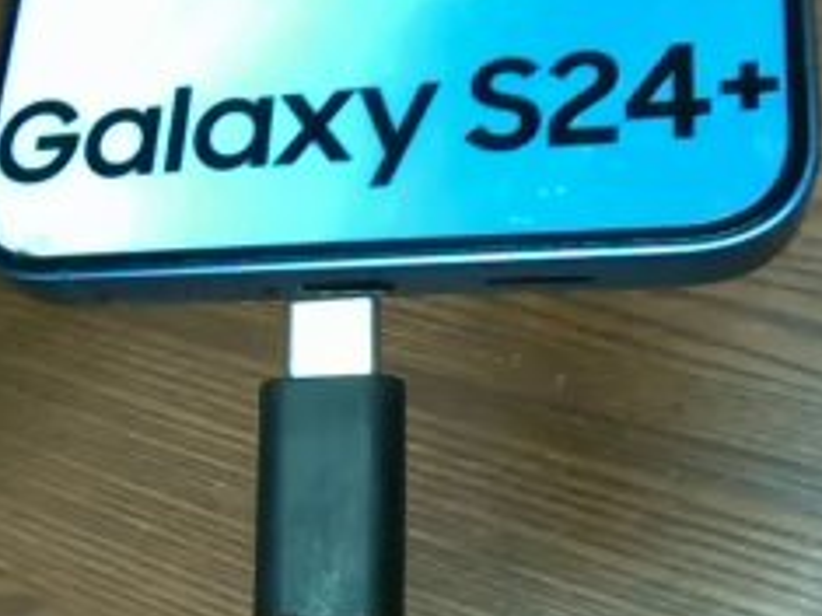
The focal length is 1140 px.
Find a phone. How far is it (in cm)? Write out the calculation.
Position in the image: (404, 54)
Endpoints: (1, 42), (813, 42)
Size in pixels = 813 − 1 = 812 px
Physical size ≈ 7.2 cm
Depth = focal length × physical size / size in pixels = 1140 × 7.2 / 812 = 10.1 cm
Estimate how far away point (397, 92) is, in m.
0.096
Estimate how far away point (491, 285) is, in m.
0.096
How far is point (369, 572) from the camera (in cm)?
9.1
